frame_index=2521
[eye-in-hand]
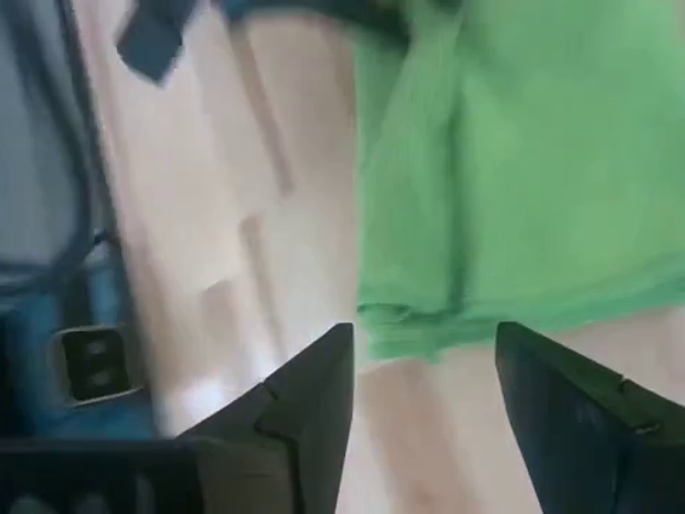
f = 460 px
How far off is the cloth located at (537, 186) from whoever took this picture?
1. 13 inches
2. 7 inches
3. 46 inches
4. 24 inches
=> 2
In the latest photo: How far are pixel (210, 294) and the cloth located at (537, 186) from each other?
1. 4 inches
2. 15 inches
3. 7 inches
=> 3
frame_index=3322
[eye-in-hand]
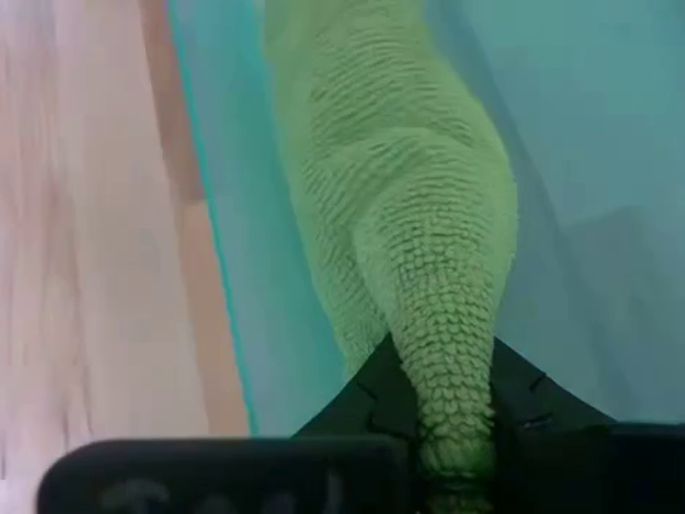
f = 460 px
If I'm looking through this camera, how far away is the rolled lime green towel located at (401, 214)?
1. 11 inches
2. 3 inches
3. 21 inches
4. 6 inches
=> 2
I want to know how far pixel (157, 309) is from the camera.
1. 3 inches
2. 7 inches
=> 2
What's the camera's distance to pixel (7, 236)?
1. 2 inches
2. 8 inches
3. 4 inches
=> 2
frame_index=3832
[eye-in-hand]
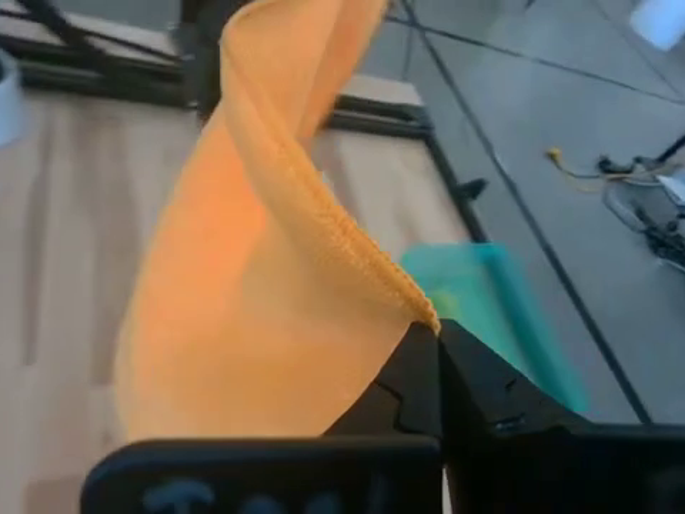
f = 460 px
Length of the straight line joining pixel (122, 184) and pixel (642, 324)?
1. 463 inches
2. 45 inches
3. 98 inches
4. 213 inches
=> 3
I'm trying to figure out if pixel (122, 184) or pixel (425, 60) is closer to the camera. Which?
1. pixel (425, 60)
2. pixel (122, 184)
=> 2
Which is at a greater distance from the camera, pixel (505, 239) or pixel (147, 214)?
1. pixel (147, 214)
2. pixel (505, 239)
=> 2
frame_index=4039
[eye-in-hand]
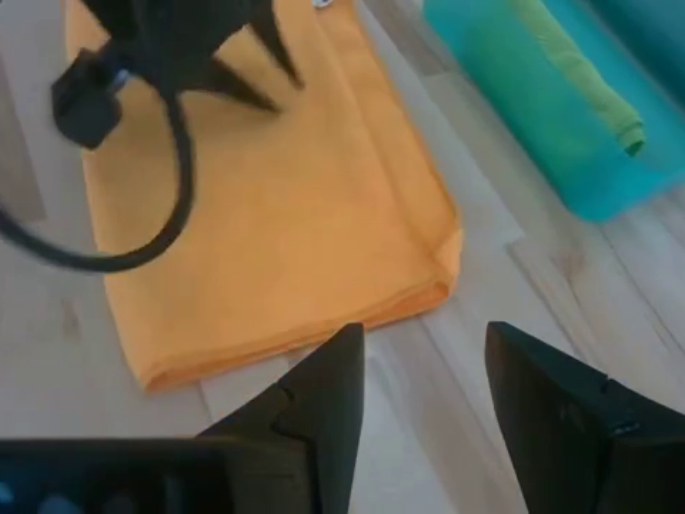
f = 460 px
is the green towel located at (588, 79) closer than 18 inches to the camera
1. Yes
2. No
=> 1
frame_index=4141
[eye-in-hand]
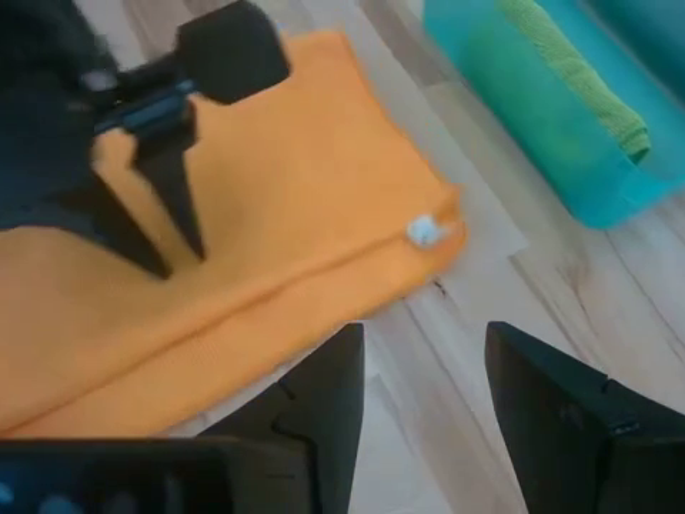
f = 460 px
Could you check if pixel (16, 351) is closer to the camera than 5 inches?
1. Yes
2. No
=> 2
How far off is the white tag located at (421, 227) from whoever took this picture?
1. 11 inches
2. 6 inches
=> 1
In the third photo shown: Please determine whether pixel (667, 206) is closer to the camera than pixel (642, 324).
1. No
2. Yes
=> 1
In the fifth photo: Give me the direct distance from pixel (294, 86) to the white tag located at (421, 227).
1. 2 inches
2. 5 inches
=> 2
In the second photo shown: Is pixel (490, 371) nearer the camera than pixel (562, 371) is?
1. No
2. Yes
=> 2
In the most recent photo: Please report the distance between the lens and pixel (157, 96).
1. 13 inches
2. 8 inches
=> 2
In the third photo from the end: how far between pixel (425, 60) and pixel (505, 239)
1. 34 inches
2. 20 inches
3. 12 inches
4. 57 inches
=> 4
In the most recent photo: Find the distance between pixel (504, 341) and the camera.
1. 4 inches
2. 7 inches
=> 1
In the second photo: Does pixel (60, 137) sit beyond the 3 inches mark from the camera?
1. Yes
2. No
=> 1
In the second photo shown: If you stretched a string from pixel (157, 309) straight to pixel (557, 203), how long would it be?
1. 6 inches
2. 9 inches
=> 1
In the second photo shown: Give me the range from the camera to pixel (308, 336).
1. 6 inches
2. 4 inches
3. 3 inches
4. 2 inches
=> 1
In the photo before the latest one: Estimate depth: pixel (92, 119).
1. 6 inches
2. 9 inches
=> 2
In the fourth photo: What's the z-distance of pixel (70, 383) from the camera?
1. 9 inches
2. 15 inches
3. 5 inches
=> 1
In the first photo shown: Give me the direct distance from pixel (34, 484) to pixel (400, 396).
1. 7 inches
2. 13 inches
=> 1
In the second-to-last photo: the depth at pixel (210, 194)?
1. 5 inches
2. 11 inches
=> 2
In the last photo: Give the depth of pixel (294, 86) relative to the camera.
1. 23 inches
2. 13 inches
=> 2
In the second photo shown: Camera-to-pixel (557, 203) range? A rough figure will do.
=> 6 inches
